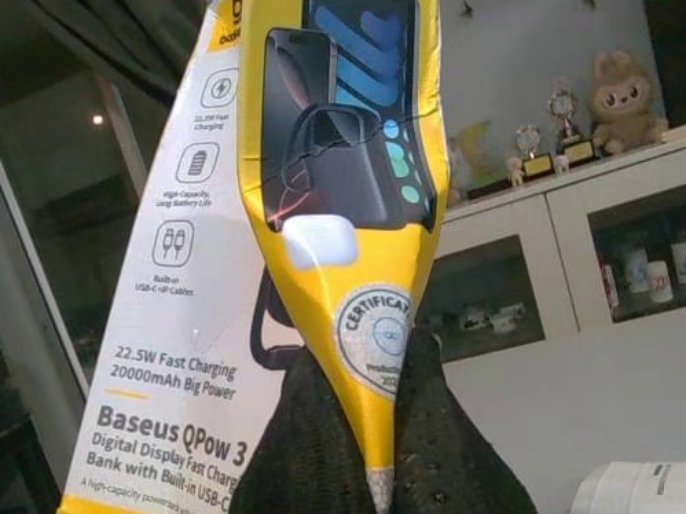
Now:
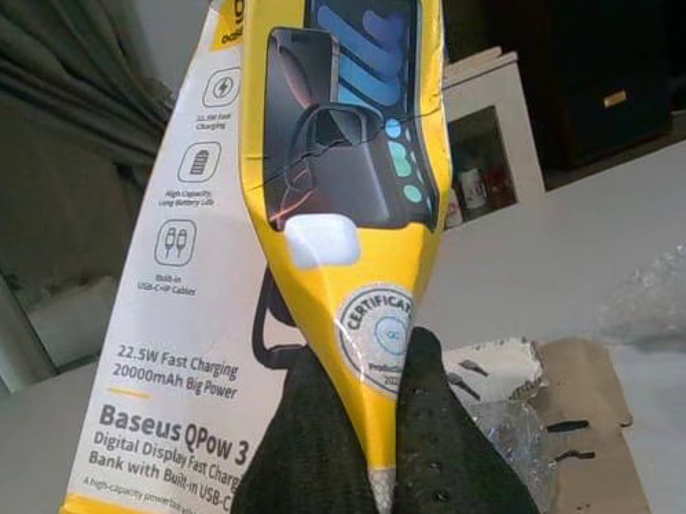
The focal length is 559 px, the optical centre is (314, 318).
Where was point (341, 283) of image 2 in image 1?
moved
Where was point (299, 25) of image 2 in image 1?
moved
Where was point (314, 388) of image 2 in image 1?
on the gripper
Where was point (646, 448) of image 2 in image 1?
out of view
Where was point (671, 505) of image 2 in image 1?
out of view
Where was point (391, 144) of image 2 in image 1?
moved
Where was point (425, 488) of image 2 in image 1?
on the gripper
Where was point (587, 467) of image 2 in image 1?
out of view
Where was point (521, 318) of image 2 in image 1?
out of view
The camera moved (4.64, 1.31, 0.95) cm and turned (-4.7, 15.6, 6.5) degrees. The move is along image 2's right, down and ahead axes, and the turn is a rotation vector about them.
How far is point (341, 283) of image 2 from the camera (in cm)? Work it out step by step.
In image 1: it moved, so can't triangulate
Depth ≈ 8.0 cm
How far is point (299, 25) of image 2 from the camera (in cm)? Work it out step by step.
In image 1: it moved, so can't triangulate
Depth ≈ 10.1 cm
